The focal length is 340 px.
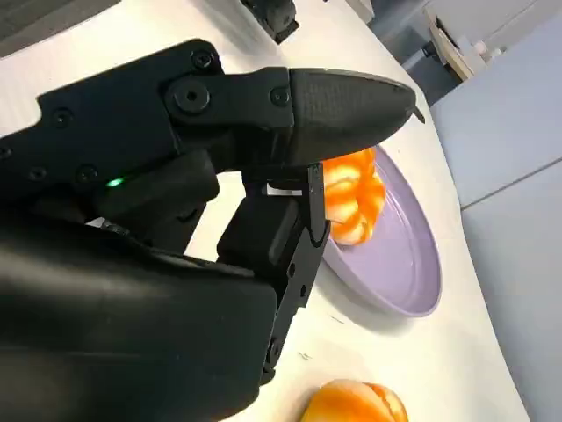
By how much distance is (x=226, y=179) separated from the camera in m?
0.220

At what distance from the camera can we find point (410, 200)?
34.0cm
